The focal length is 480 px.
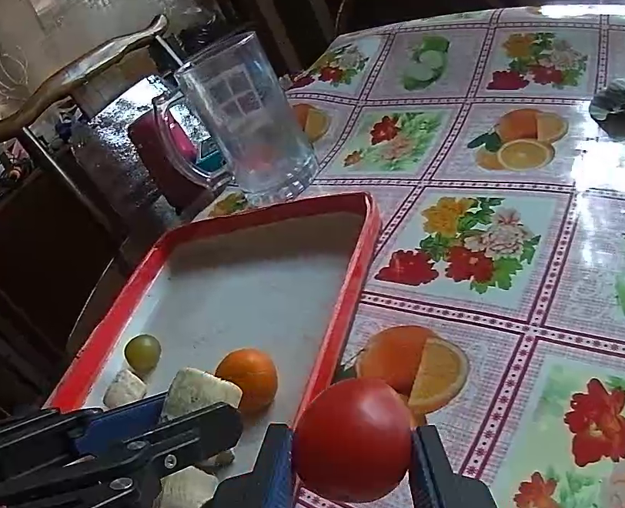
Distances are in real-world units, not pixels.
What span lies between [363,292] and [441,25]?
0.373 m

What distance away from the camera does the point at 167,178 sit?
0.601 meters

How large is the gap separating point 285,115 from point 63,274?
102.8 centimetres

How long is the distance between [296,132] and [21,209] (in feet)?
3.249

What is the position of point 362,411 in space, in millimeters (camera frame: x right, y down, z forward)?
(12, 38, 109)

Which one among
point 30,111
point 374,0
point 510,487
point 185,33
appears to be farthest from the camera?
point 374,0

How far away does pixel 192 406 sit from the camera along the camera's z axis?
179 millimetres

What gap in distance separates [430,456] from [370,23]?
6.367 ft

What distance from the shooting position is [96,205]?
79.8cm

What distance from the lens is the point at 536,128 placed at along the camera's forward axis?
0.354 m

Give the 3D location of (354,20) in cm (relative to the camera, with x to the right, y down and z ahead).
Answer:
(15.5, -97.3, 179.2)

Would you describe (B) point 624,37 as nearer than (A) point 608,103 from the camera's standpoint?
No

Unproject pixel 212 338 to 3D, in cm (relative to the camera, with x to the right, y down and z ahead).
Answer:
(-7.0, 5.7, 32.2)

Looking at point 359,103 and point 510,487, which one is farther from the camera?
point 359,103

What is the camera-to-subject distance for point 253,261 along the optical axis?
0.372 m

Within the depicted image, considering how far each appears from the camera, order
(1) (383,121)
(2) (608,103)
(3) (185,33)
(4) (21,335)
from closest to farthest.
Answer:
1. (2) (608,103)
2. (1) (383,121)
3. (4) (21,335)
4. (3) (185,33)

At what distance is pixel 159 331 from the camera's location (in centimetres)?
35.9

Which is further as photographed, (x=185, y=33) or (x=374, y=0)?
(x=374, y=0)

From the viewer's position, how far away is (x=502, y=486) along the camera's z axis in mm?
168

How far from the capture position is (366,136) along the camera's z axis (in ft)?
1.520

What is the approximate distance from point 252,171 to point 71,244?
950 millimetres

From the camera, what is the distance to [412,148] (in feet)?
1.352

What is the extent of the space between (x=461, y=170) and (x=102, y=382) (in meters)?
0.325
